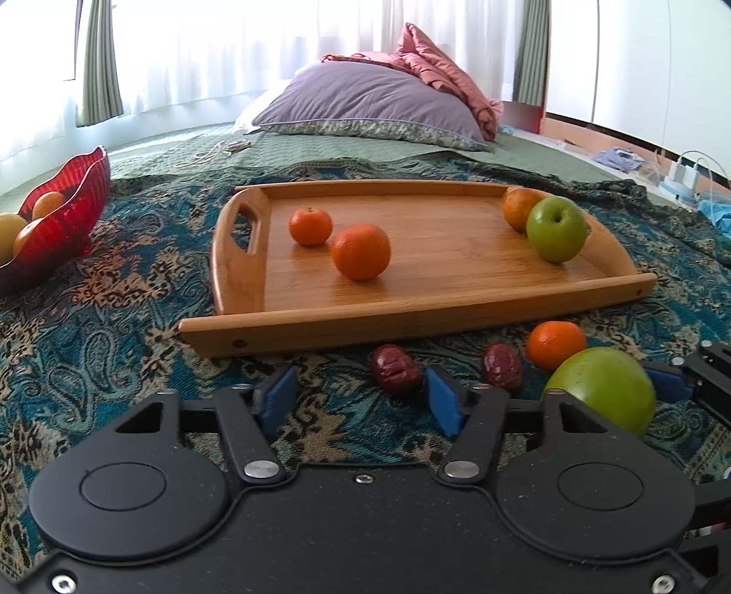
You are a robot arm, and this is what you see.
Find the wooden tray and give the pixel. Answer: (x=457, y=315)
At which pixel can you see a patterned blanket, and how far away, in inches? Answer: (x=114, y=320), 7.6 inches
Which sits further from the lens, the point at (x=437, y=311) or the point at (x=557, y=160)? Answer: point at (x=557, y=160)
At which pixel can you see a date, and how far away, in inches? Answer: (x=394, y=369), 6.2 inches
